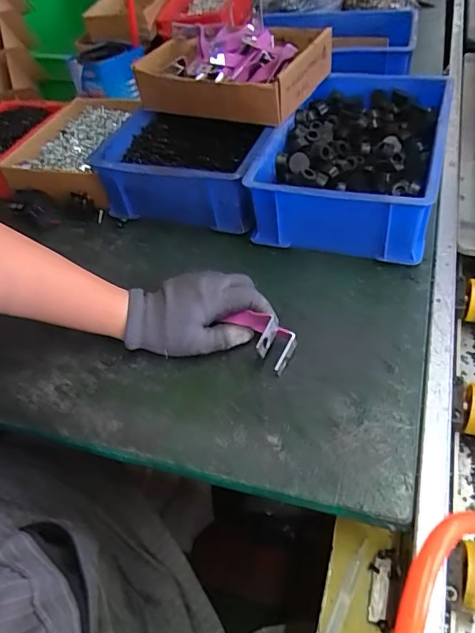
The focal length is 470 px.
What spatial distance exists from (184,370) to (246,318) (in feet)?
0.252

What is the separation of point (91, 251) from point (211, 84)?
0.247 m

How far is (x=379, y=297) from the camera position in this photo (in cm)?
47.6

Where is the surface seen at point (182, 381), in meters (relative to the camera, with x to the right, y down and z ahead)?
(-0.051, 0.061, 0.435)

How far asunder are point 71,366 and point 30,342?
0.061 m

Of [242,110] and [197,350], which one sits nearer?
[197,350]

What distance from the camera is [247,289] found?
1.451 ft

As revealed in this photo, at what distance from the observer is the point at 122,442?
0.398 meters

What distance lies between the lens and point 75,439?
406 millimetres

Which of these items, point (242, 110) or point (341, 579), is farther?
point (242, 110)

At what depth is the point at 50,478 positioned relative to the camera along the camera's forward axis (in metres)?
0.527

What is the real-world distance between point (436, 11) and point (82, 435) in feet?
3.842

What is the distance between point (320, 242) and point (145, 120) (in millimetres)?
337

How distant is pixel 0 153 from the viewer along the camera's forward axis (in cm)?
67.4

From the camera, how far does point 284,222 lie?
1.696 feet

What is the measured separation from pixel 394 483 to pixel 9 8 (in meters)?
1.162

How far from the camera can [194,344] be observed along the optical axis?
0.433 m

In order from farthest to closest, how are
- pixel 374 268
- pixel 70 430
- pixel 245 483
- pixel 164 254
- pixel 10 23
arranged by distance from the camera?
pixel 10 23 → pixel 164 254 → pixel 374 268 → pixel 70 430 → pixel 245 483

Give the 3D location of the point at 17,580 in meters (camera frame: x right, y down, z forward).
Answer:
(-0.165, 0.198, 0.352)

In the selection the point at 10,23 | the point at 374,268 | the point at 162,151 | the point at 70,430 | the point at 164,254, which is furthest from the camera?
the point at 10,23

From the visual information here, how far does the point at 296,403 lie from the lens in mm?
401

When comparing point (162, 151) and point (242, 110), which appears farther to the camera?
point (162, 151)

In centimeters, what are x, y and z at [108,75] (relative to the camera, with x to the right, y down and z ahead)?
(-20.4, -38.2, 76.8)
